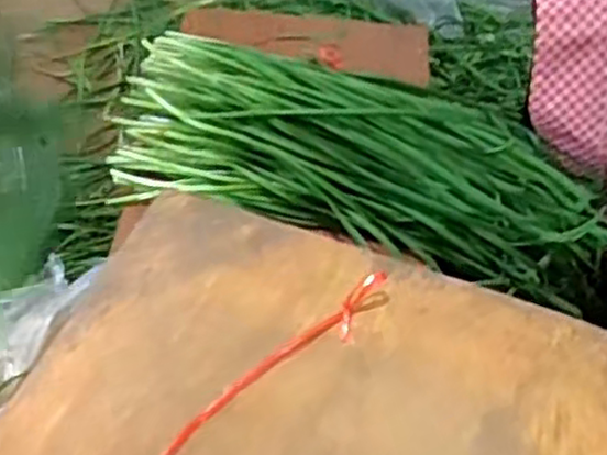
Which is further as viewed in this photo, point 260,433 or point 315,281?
point 315,281

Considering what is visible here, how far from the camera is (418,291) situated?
0.559m

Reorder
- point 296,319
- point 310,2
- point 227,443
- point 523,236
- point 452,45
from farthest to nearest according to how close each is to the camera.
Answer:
point 310,2 > point 452,45 > point 523,236 > point 296,319 > point 227,443

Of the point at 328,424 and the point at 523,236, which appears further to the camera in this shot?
the point at 523,236

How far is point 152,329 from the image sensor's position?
53.8 cm

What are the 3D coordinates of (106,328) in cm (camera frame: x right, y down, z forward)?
(-13.1, 6.7, 54.3)

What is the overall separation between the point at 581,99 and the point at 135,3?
3.234 feet

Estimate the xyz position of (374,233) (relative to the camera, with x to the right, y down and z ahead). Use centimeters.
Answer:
(6.3, 0.5, 71.8)

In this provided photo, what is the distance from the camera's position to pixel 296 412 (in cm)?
50.5

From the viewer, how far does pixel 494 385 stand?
513 millimetres

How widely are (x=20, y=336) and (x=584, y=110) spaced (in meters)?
0.500

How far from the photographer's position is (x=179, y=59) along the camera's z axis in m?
0.779

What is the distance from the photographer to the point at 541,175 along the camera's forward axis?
2.455 ft

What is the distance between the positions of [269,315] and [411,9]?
0.891 metres

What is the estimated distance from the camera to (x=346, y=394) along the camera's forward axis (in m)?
0.511

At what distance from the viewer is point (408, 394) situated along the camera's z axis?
0.509 meters

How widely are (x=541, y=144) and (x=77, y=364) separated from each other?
0.504 metres

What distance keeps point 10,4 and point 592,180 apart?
45.99 inches

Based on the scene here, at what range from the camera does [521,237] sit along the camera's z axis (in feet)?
2.399

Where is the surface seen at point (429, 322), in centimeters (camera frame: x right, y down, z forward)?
(8.5, 6.4, 54.9)

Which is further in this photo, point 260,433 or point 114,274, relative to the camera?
point 114,274

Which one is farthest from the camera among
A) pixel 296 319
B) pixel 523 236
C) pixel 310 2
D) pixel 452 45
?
pixel 310 2

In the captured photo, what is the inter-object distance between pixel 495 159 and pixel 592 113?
0.094 metres
